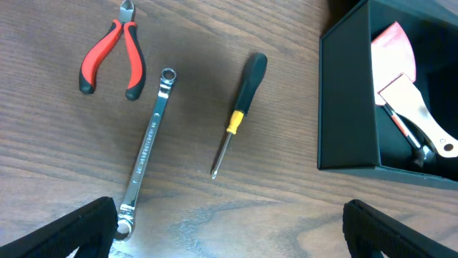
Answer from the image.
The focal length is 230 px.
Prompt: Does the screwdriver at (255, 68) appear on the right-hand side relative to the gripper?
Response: yep

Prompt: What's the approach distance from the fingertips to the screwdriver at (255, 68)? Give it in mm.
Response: 190 millimetres

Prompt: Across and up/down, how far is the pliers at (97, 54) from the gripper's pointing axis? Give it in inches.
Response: left: 5.0 inches, then up: 1.6 inches

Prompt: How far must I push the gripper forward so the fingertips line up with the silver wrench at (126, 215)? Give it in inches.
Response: 3.1 inches

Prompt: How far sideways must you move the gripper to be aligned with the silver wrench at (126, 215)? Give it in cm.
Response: left: 9.1 centimetres

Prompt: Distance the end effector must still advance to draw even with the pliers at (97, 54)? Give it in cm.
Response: 15.8 centimetres

